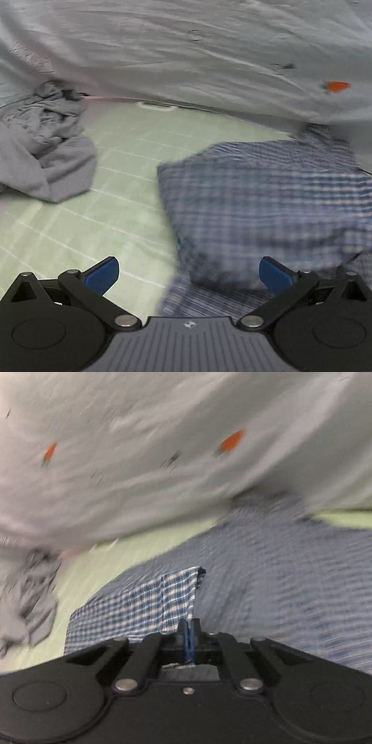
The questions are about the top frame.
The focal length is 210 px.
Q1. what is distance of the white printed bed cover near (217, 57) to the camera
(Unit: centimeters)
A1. 38.7 centimeters

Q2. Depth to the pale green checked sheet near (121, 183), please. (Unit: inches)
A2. 11.4 inches

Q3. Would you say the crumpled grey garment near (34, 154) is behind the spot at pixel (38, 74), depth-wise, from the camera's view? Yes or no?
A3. no

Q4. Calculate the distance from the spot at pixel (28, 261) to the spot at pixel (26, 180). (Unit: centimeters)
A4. 11.7 centimeters

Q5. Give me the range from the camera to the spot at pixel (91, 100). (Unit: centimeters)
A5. 47.9 centimeters

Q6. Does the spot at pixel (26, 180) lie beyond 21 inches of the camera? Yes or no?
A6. no

